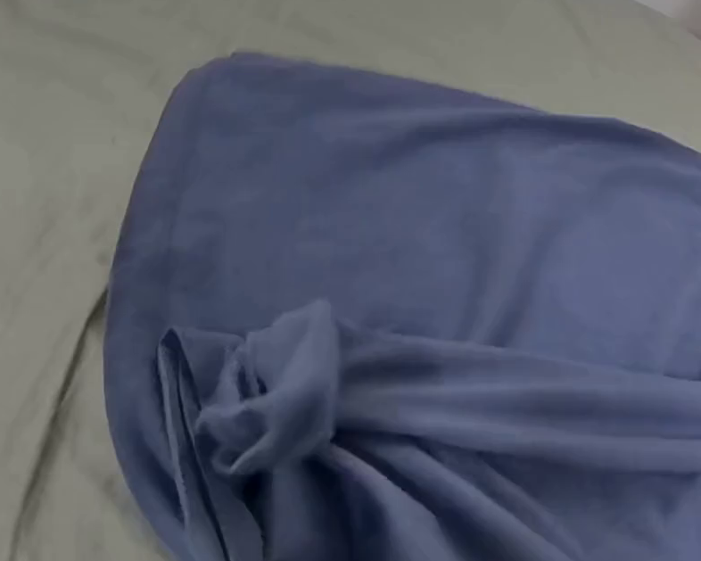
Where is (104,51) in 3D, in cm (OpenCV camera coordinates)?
(-15.6, -16.2, 29.5)

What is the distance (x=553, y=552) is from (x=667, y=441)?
7.4 cm

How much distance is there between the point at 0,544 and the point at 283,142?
0.203 meters

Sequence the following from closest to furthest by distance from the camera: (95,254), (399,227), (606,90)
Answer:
(95,254)
(399,227)
(606,90)

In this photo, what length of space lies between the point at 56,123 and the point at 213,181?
4.27 inches

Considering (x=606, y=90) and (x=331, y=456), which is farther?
(x=606, y=90)

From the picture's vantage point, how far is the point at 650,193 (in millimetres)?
278

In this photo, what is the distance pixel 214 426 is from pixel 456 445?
76 millimetres

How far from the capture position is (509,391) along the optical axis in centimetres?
16.4

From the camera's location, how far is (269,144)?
0.233 meters

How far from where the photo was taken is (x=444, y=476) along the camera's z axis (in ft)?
0.471

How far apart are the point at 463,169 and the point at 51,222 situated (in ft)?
0.632

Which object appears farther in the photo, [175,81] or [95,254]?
[175,81]

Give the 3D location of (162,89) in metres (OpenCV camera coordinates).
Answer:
(-0.101, -0.113, 0.265)

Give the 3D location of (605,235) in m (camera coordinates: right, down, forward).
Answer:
(0.131, -0.027, 0.243)

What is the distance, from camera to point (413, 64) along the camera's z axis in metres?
0.333

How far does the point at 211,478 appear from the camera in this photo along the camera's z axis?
4.81 inches

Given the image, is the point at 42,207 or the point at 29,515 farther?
the point at 42,207

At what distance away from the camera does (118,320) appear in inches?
6.37

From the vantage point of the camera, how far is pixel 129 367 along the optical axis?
15.0cm

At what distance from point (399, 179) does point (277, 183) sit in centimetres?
5.7

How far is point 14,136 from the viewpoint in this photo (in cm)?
22.4

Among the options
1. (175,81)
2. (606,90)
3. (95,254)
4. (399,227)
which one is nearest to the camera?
(95,254)
